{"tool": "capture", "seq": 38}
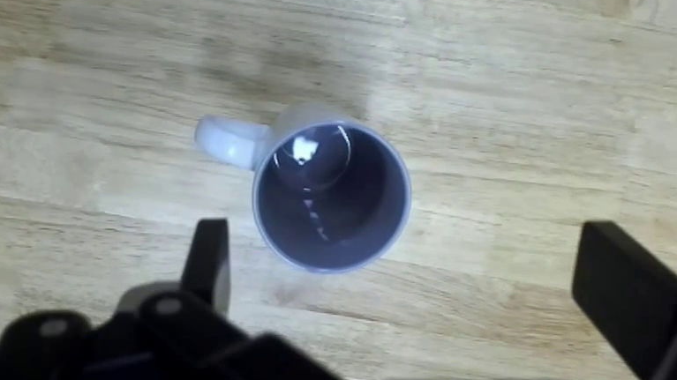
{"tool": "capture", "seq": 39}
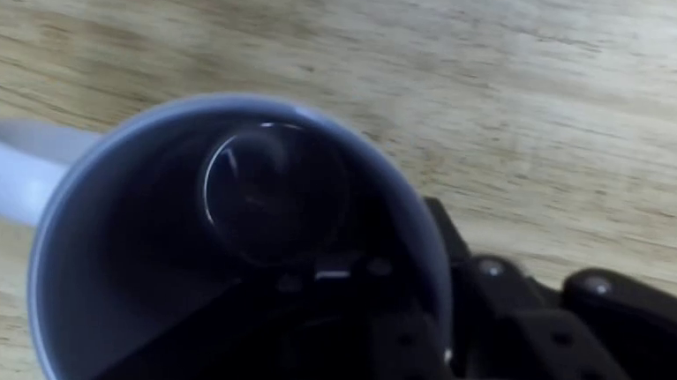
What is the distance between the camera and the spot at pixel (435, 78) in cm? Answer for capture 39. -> 24.8 cm
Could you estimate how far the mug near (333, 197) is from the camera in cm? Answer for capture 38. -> 44.3 cm
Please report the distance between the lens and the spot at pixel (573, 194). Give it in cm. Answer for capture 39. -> 25.7 cm
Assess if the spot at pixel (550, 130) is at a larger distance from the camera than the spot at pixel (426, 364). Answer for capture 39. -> yes
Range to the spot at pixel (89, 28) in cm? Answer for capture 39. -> 24.2 cm
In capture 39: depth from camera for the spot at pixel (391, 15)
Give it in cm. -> 24.4 cm
